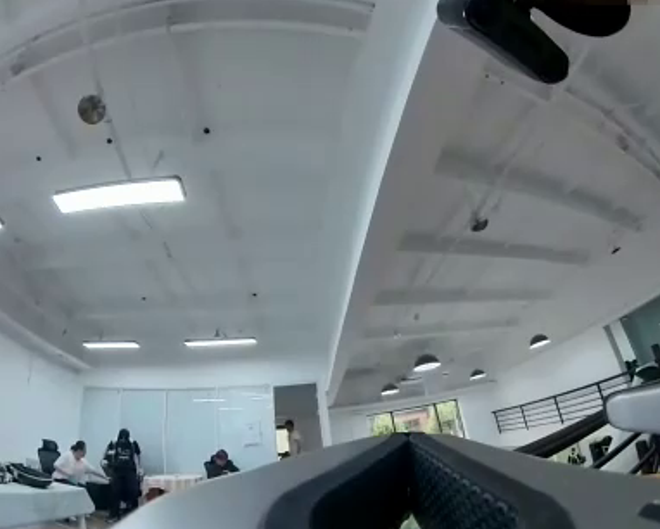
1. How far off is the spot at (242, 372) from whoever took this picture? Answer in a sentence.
From the lens, the spot at (242, 372) is about 196.4 inches away.
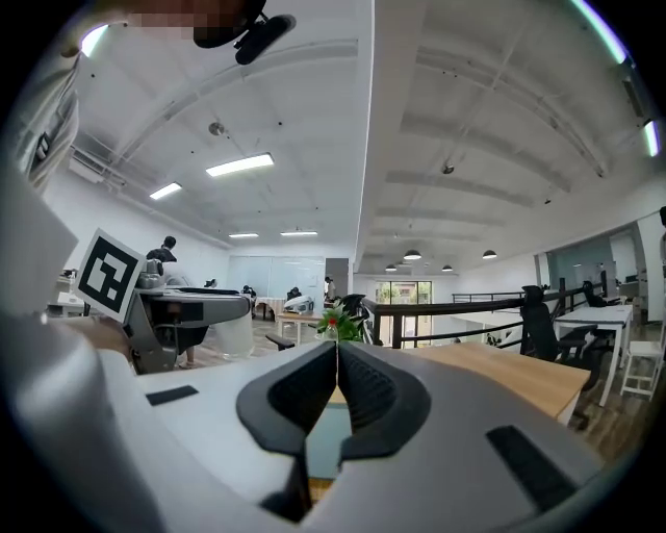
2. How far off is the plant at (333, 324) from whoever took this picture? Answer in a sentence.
From the lens, the plant at (333, 324) is about 25.3 inches away.
